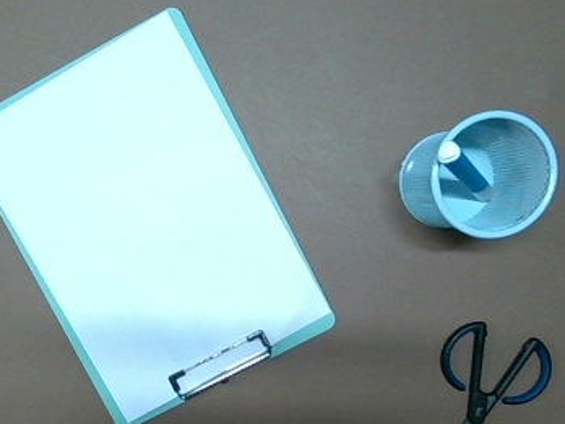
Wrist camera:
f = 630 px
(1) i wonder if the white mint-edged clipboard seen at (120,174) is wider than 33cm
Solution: nope
